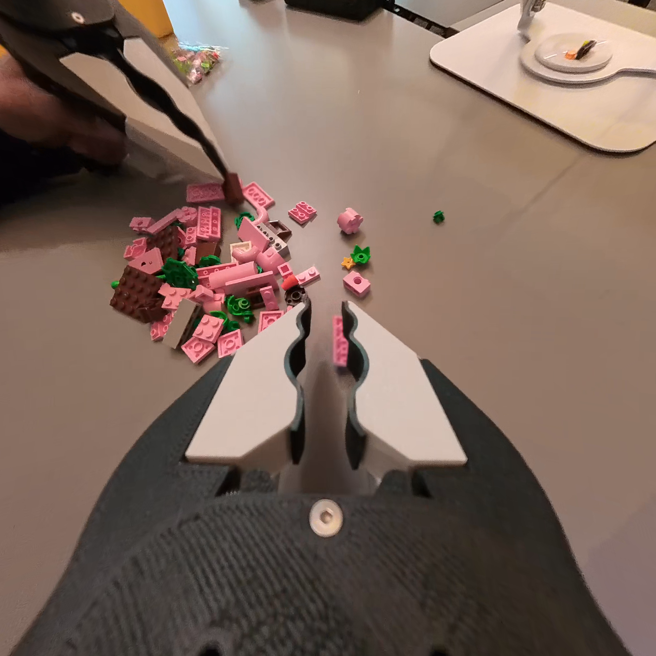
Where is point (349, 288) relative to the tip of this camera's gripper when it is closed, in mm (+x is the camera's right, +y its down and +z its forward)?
(14, -12, 34)

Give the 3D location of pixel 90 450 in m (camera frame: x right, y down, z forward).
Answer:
(-0.138, 0.071, 0.160)

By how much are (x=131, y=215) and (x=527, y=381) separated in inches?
12.61

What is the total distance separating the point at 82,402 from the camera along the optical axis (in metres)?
0.173

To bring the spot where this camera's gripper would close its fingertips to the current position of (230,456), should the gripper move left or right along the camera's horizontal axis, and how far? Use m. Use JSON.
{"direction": "left", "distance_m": 0.023}

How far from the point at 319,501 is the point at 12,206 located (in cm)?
38.8

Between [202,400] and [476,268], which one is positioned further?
[476,268]

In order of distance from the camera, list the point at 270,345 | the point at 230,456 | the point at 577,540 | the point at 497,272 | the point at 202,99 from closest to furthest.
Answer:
1. the point at 230,456
2. the point at 270,345
3. the point at 577,540
4. the point at 497,272
5. the point at 202,99

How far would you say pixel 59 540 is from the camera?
14.3cm

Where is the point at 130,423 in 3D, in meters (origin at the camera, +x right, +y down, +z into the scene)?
(-0.118, 0.057, 0.164)

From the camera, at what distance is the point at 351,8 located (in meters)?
0.335

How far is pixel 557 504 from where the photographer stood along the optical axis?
5.11 inches

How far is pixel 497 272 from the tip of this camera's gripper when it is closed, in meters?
0.119

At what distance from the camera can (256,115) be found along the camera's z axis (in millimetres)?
282

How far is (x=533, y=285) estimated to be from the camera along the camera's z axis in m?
0.177

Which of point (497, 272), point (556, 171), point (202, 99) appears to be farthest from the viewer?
point (202, 99)

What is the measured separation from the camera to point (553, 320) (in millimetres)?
166

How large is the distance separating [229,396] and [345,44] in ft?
1.408

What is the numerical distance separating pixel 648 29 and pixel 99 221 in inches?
21.85

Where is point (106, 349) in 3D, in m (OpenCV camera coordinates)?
(-0.150, 0.014, 0.187)

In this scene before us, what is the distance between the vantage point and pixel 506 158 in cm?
22.5

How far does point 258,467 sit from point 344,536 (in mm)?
26

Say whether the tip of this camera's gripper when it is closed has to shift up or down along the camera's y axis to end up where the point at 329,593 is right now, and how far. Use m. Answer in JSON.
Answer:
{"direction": "down", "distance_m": 0.054}

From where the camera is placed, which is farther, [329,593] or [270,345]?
[270,345]

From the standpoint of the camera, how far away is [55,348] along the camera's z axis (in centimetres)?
19.1

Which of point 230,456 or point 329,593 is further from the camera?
point 230,456

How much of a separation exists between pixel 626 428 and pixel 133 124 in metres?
0.334
